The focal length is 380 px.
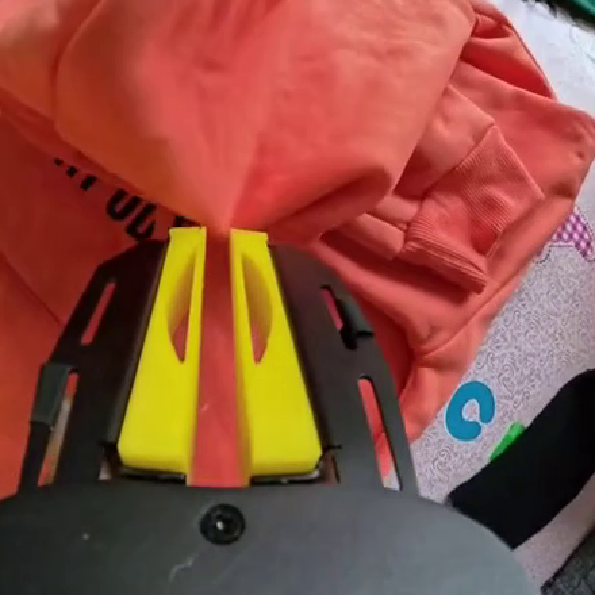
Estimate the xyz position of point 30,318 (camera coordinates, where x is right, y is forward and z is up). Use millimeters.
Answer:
(-168, 202, -20)

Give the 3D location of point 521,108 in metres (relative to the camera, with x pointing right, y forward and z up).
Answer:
(0.172, 0.234, 0.126)

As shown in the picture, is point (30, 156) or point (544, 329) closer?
point (30, 156)

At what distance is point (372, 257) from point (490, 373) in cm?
12.5

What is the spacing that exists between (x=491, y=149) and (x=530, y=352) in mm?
146

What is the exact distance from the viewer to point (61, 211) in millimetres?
209

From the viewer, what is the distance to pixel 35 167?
0.675 feet

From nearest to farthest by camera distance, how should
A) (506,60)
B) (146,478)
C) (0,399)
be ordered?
(146,478)
(0,399)
(506,60)

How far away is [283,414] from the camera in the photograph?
73mm

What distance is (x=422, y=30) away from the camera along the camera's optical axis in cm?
20.3

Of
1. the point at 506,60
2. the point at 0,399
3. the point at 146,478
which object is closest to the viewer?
the point at 146,478

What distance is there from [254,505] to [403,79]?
8.55 inches

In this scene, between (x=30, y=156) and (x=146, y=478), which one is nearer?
(x=146, y=478)

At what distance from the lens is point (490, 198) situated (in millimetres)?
219

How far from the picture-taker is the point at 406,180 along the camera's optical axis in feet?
0.717

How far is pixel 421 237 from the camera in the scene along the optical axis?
0.212 meters

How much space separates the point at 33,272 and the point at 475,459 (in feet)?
1.075

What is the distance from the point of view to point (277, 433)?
2.74 inches

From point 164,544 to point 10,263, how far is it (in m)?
0.237

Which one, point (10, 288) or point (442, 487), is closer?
point (10, 288)

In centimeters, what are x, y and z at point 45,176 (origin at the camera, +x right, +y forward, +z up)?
(-16.9, 20.7, 7.8)

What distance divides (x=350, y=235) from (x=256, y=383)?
6.03 inches

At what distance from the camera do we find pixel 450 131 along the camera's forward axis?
0.690ft
